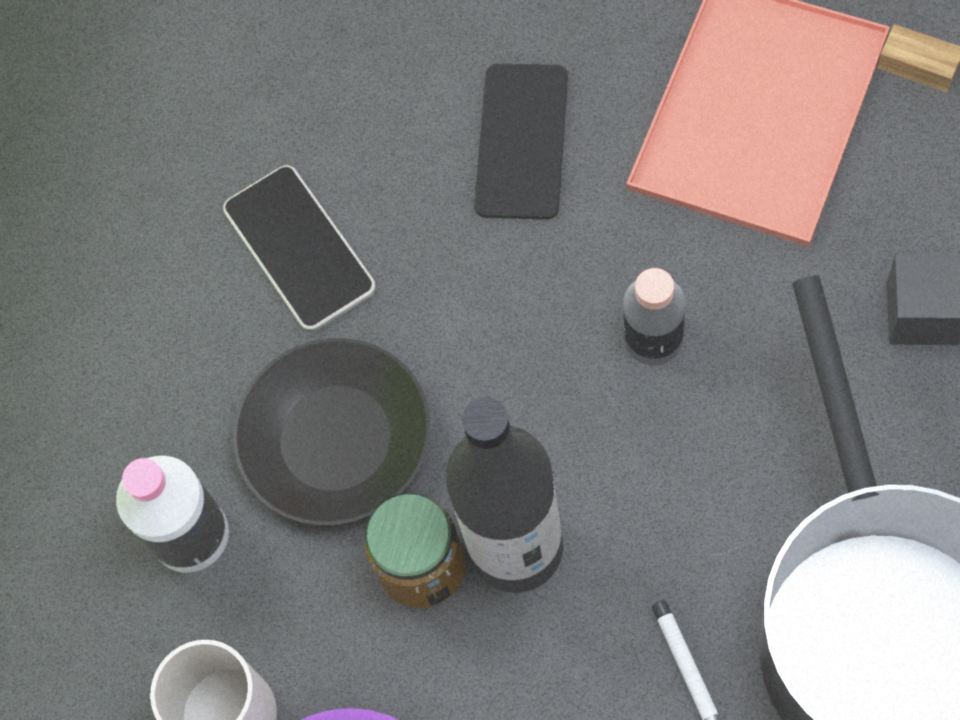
**Report the depth value at the plate @ [331, 431]. (in feet)**
4.8

**I want to know how far the phone @ [299, 248] is from the camera. (in feet)**
5.0

**how far away is the bottle @ [504, 500] from the camera in this shot
(in feet)**
4.0

**distance camera the point at [861, 643]
(in feet)**
4.5

**Tell me how far it is between the bottle @ [504, 500] and the plate @ [331, 431]. (in feet)**
1.0

**Report the depth value at the point at [2, 92]. (in feet)**
5.3

**How much is the distance from the phone @ [299, 248] to the point at [2, 92]? (in feet)**
1.1

